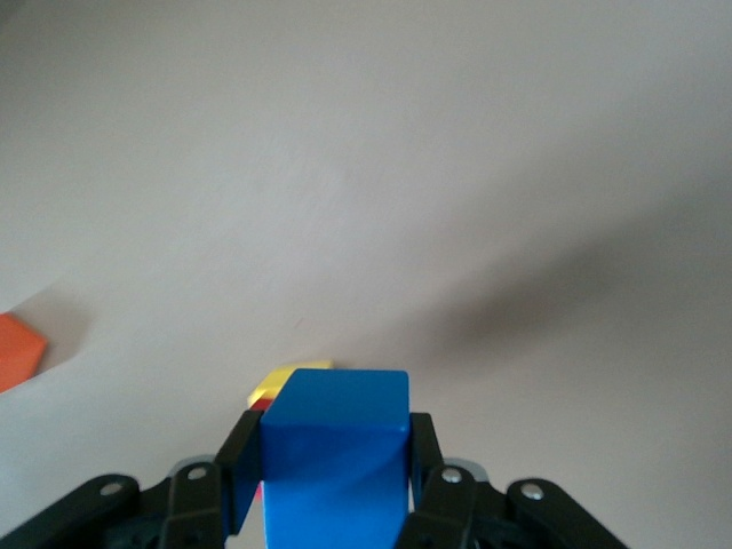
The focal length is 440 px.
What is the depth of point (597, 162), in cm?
30.2
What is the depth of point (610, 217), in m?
0.308
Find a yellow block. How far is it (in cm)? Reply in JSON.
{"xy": [270, 383], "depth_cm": 34.9}
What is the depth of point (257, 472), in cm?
14.4
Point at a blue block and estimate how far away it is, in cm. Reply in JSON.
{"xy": [334, 429], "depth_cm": 13.9}
